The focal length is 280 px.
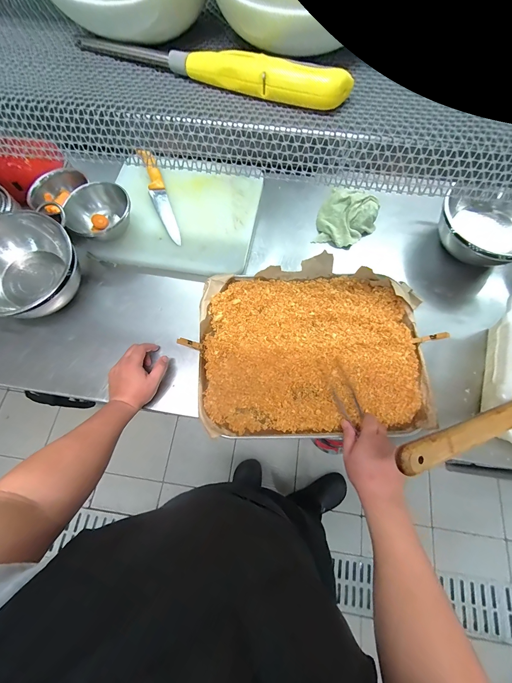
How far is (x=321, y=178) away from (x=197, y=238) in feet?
1.64

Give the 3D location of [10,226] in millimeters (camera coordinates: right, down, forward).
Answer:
(-554, -261, 624)

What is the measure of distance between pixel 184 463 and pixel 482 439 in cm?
133.0

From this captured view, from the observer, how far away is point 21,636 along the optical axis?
15.8cm

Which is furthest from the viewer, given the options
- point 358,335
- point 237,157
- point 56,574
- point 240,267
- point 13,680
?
point 240,267

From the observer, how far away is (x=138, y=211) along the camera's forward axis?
28.71 inches

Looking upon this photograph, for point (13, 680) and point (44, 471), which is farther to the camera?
point (44, 471)

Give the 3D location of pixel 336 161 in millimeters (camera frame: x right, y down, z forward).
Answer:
(71, -159, 243)

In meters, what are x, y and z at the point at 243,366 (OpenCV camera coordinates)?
(-0.026, 0.055, 0.593)

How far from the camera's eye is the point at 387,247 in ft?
2.55

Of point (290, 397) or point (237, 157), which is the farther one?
point (290, 397)

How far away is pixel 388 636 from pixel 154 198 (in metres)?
0.94

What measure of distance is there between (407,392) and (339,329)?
0.626ft

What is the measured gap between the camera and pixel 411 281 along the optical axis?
80.4 cm

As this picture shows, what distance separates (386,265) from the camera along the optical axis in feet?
2.64

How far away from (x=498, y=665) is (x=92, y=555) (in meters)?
1.90

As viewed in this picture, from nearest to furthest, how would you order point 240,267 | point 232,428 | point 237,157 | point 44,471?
1. point 237,157
2. point 44,471
3. point 232,428
4. point 240,267

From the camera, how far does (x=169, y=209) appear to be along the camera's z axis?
73.2cm

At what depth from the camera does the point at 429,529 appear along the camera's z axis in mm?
1337

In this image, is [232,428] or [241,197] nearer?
[232,428]

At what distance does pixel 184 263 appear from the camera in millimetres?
687

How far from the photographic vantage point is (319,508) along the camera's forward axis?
1239 mm

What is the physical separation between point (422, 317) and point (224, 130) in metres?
0.69
